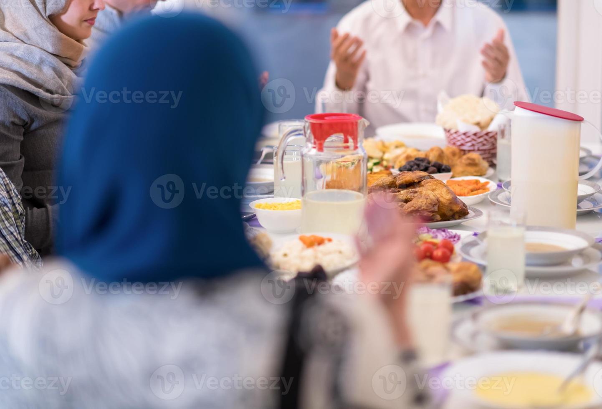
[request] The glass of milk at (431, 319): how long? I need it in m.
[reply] 0.12 m
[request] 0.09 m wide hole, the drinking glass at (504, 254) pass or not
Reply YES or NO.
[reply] YES
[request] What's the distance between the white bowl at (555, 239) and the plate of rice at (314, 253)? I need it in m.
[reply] 0.45 m
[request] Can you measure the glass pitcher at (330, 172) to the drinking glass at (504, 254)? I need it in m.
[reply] 0.41 m
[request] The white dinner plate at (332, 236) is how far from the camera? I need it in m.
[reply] 1.94 m
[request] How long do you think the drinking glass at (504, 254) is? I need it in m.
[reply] 0.15 m
